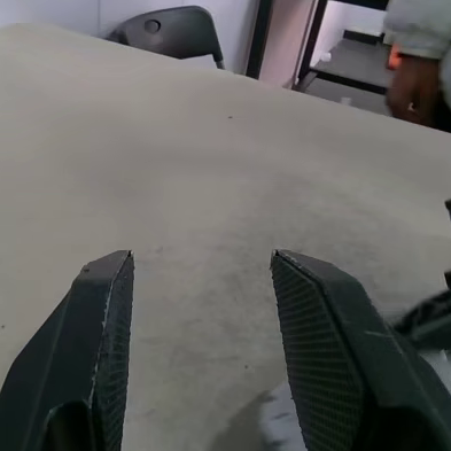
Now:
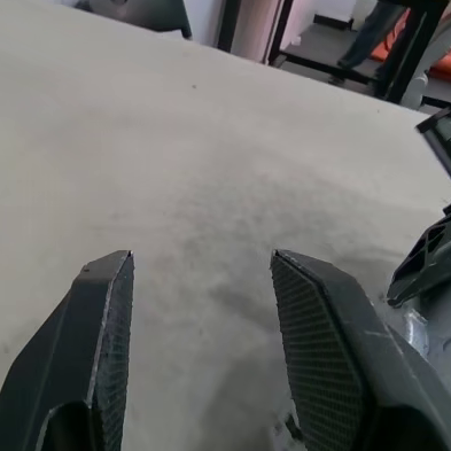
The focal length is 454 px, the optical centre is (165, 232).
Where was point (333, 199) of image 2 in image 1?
[373, 226]
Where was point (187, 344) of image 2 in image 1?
[235, 376]
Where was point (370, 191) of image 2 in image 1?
[410, 217]
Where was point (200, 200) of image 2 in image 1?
[241, 230]
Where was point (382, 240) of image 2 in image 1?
[425, 268]
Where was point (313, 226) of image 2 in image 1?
[354, 255]
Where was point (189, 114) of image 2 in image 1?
[227, 143]
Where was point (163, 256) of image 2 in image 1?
[208, 287]
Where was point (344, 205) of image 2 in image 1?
[385, 233]
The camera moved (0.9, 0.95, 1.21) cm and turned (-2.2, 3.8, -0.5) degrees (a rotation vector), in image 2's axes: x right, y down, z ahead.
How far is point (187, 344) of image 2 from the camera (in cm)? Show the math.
In image 1: (235, 376)
Lens distortion: small
Without the rotation = (235, 376) rotated by (2.2, -3.8, 0.5) degrees = (203, 356)
Disparity in x = 203 - 187 = 16 px
Pixels from centre = 203 - 165 = 38 px
Depth = (focal length * move right - pixels from centre * move ahead) / disparity = (454 * 0.9 - 38 * 1.21) / 16 = (408.6 - 45.98) / 16 = 362.62 / 16 = 22.7 cm
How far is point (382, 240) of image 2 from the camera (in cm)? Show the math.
In image 1: (425, 268)
Lens distortion: small
Without the rotation = (425, 268) rotated by (2.2, -3.8, 0.5) degrees = (386, 252)
Disparity in y = 252 - 240 = 12 px
Pixels from centre = 252 - 232 = 20 px
Depth = (focal length * move down - pixels from centre * move ahead) / disparity = (454 * 0.95 - 20 * 1.21) / 12 = (431.3 - 24.2) / 12 = 407.1 / 12 = 33.9 cm
